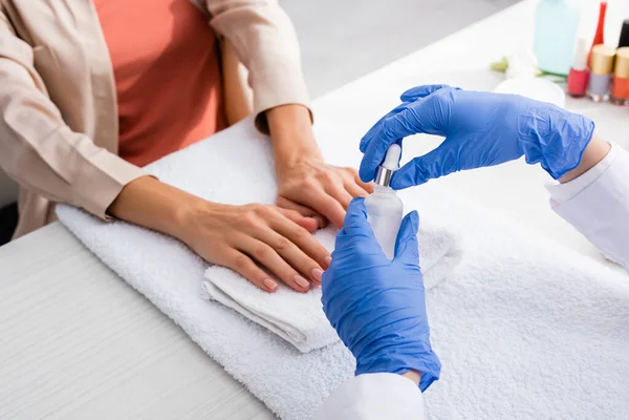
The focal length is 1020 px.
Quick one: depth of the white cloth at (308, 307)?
90.8 cm.
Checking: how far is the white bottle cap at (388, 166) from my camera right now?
85.8 cm.
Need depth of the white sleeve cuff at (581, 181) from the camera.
93.9 cm.
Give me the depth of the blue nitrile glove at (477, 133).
90.0 cm.
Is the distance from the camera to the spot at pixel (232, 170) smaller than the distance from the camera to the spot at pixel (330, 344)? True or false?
False.
